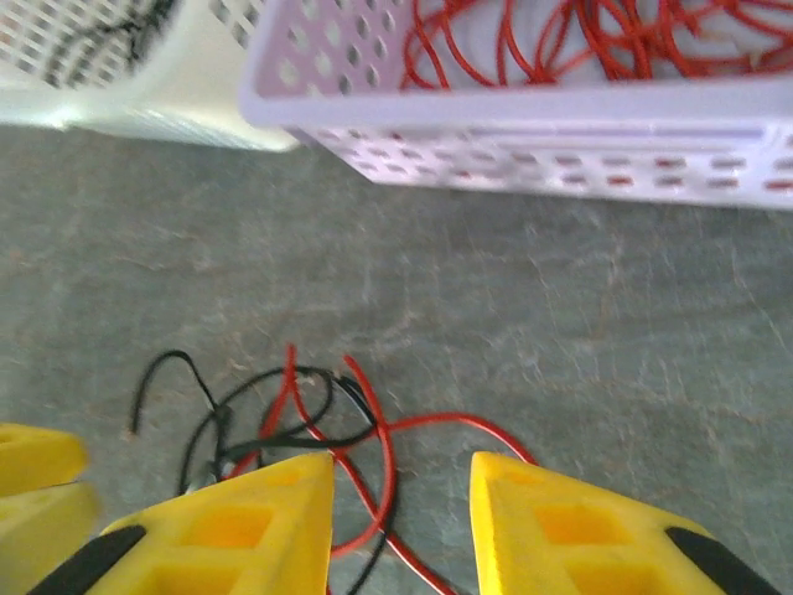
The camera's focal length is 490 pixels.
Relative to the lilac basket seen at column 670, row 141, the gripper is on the left.
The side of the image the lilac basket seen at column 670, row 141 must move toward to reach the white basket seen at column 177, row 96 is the left.
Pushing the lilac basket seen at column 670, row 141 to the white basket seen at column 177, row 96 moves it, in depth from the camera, farther
